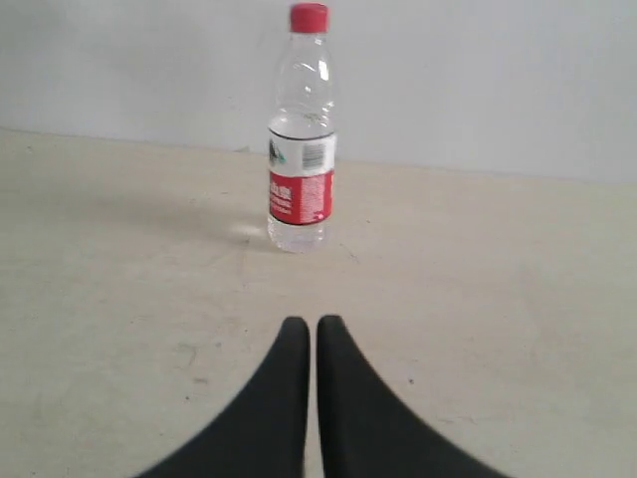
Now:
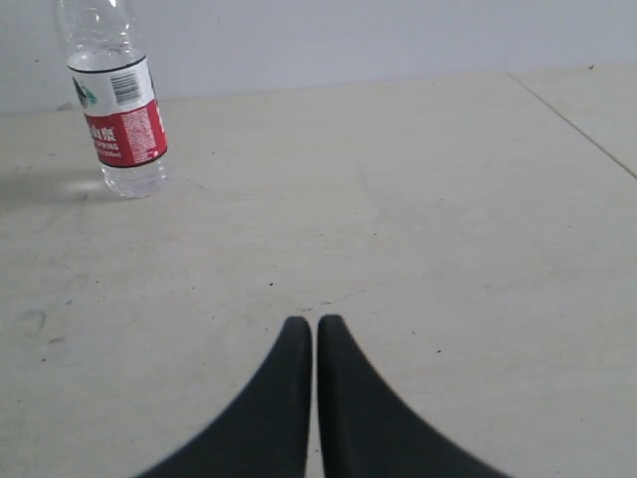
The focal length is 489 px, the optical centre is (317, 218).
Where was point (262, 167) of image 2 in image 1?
[415, 249]
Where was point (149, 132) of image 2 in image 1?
[320, 197]
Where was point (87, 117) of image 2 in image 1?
[271, 173]
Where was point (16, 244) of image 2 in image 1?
[183, 273]
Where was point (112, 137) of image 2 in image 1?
[288, 196]
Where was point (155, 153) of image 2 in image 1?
[320, 216]
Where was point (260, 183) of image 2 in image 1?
[411, 266]
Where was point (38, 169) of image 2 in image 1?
[212, 204]
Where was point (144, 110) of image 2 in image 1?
[323, 176]
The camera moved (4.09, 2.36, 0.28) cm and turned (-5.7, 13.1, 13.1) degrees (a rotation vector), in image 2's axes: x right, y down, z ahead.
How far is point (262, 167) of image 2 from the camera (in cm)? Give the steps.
Same point in image 1: (415, 249)
Lens distortion: small
Without the rotation = (415, 249) rotated by (5.7, -13.1, -13.1) degrees = (302, 190)
Shift in x = 302 - 262 = 40 px
Pixels from centre = 302 - 317 = -15 px
Depth = (focal length · move right - pixels from centre · move ahead) / shift = (489 · 4.09 - (-15) · 0.28) / 40 = (2000.01 - (-4.2)) / 40 = 2004.21 / 40 = 50.1 cm
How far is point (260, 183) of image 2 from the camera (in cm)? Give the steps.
Same point in image 1: (411, 266)
Lens distortion: small
Without the rotation = (411, 266) rotated by (5.7, -13.1, -13.1) degrees = (302, 208)
Shift in x = 302 - 260 = 42 px
Pixels from centre = 302 - 317 = -15 px
Depth = (focal length · move right - pixels from centre · move ahead) / shift = (489 · 4.09 - (-15) · 0.28) / 42 = (2000.01 - (-4.2)) / 42 = 2004.21 / 42 = 47.7 cm
